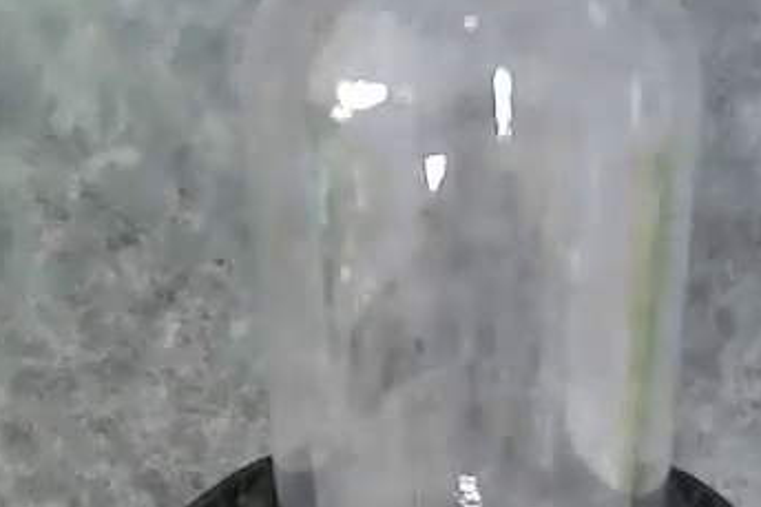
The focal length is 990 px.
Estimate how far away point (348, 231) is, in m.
0.124
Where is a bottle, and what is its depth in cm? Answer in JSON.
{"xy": [470, 76], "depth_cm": 11.8}
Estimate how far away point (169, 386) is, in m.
0.137
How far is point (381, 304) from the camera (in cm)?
12.5
